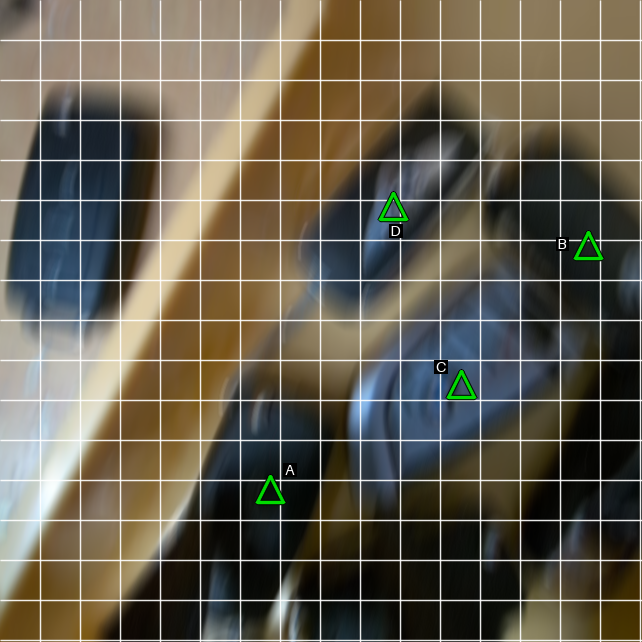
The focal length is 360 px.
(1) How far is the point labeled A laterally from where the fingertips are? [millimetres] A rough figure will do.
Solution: 5 mm to the left
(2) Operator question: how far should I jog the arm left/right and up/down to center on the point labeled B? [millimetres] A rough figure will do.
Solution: 87 mm to the right and 59 mm up
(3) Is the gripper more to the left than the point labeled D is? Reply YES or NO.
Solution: YES
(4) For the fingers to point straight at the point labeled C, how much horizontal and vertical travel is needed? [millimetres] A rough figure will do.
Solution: 50 mm to the right and 25 mm up
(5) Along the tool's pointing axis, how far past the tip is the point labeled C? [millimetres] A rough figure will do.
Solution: 23 mm
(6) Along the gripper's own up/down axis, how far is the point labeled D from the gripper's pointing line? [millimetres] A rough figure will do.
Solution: 69 mm up
